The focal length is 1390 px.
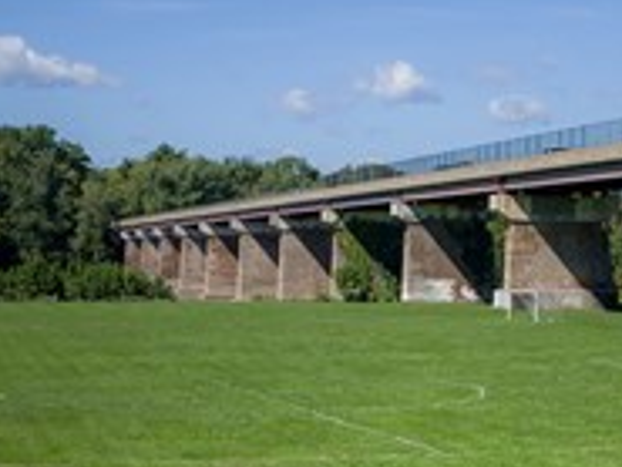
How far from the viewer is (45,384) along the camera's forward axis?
34426 millimetres

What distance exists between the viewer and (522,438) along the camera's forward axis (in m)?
23.9

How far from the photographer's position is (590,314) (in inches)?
2728

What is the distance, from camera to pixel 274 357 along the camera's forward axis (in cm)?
4290

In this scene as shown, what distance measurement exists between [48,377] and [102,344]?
13.1 metres

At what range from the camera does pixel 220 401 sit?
1204 inches

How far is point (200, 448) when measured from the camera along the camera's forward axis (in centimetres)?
2330

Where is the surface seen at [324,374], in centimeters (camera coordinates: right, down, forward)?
(37, 377, 3697)

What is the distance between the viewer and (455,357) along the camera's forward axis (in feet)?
138

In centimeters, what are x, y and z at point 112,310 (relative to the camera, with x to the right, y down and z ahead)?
(-1131, 454, 8123)

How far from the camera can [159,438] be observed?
24523 millimetres

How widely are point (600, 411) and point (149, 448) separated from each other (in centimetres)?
955

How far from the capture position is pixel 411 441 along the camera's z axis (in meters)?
23.8

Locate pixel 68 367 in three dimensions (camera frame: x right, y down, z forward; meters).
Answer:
(-6.69, 3.79, 39.27)
